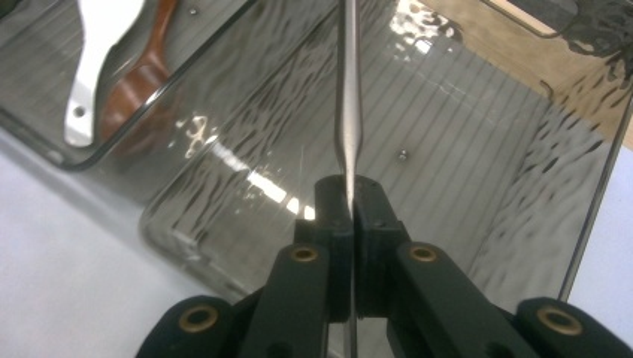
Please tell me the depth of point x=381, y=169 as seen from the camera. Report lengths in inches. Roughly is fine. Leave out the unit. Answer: 9
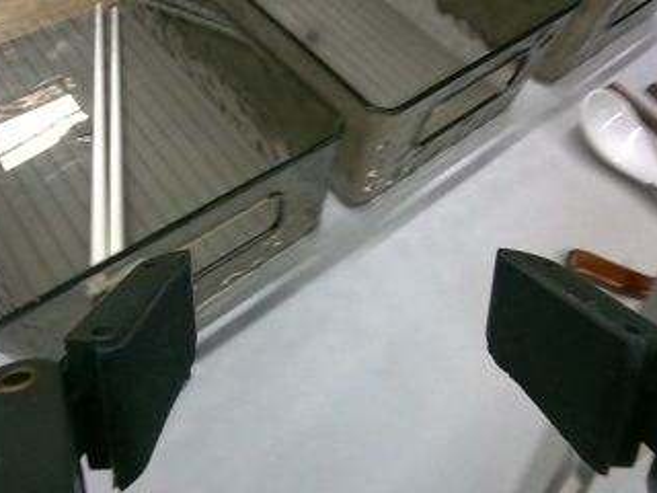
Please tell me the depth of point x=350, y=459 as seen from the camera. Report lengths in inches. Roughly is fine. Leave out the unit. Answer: 8
